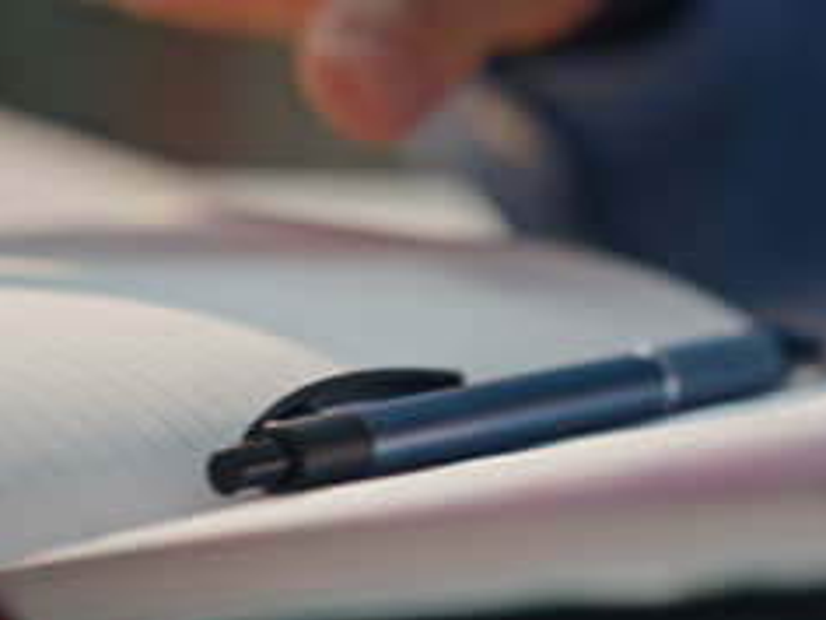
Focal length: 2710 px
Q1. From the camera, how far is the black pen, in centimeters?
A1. approx. 50.4 cm

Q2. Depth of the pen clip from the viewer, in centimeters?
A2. approx. 51.1 cm

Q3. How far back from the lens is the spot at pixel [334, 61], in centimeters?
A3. approx. 67.8 cm

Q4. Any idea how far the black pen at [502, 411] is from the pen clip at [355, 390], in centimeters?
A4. approx. 2.9 cm

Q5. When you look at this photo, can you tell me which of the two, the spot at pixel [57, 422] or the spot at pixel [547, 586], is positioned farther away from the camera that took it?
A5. the spot at pixel [57, 422]

